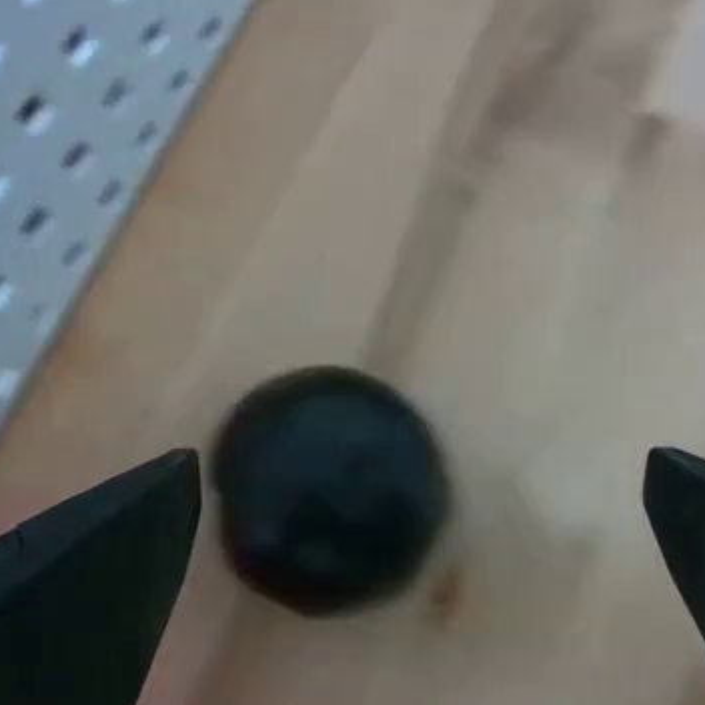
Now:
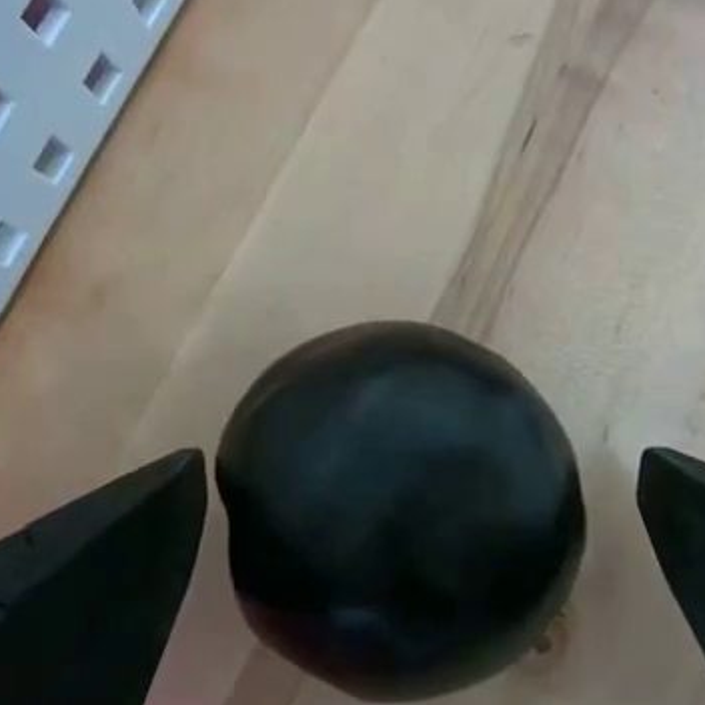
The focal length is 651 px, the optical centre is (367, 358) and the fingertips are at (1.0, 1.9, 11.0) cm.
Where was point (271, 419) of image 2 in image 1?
[233, 439]
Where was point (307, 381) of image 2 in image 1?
[258, 412]
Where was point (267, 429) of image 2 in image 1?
[231, 446]
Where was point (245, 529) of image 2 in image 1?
[228, 507]
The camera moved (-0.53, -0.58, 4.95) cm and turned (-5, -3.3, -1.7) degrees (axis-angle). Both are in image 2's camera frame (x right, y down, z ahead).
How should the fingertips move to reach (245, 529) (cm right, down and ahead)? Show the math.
Same point in image 1: (228, 507)
Lens distortion: small
With the camera's turn undone = (228, 507) rotated by (5, 3.3, 1.7) degrees = (265, 443)
Shift in y = 443 - 529 = -86 px
Pixels from centre = 443 - 358 = 85 px
Depth = (focal length * move down - pixels from centre * move ahead) / shift = (651 * (-0.58) - 85 * 4.95) / (-86) = (-377.58 - 420.75) / (-86) = -798.33 / (-86) = 9.3 cm
Right of the camera = (x - centre x) * depth / focal length = (245 - 367) * 9.3 / 651 = -1.7 cm
Down from the camera = (y - centre y) * depth / focal length = (529 - 358) * 9.3 / 651 = 2.4 cm
Offset = (right, down, depth) - fingertips = (-1.7, 2.4, 9.3) - (1.0, 1.9, 11.0) = (-2.7, 0.5, -1.7) cm
Between the fingers? maybe
